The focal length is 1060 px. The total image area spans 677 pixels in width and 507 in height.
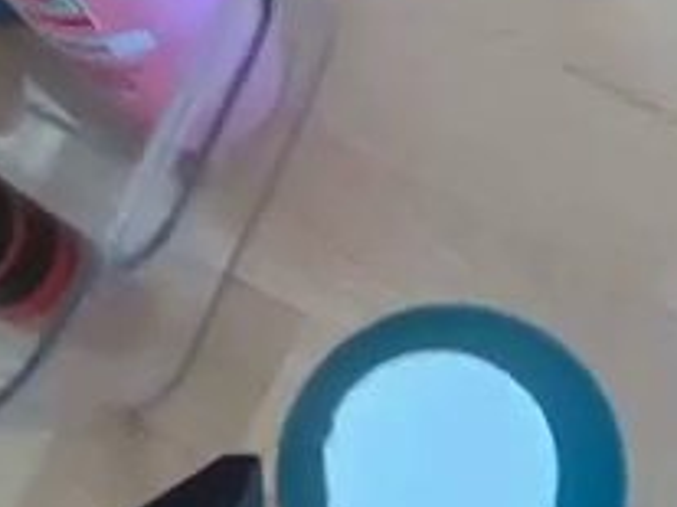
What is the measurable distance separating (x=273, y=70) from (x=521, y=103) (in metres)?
0.07

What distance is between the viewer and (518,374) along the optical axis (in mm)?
125

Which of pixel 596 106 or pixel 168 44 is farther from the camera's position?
pixel 596 106

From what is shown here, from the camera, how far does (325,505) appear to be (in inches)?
4.99

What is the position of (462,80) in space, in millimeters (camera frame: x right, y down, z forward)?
(35, -49, 304)

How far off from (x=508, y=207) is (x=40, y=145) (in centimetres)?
13.6

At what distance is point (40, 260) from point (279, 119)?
0.08m

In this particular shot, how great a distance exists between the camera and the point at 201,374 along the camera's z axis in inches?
11.56

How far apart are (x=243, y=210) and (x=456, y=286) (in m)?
0.06

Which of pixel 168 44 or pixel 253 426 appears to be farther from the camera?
pixel 253 426

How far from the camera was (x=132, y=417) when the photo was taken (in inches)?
11.55

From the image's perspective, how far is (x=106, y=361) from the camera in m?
0.30

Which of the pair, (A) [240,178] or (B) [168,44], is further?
(A) [240,178]

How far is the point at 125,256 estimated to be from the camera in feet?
0.69

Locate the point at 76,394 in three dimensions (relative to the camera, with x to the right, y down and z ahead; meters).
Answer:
(-0.072, 0.039, 0.297)

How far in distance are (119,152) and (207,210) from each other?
3.2 centimetres

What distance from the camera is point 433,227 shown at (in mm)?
295

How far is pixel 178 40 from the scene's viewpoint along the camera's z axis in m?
0.24

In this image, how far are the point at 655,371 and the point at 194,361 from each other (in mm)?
125

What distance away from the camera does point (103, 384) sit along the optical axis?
0.30 metres

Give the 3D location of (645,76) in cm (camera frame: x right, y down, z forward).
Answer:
(8.6, -4.9, 29.7)
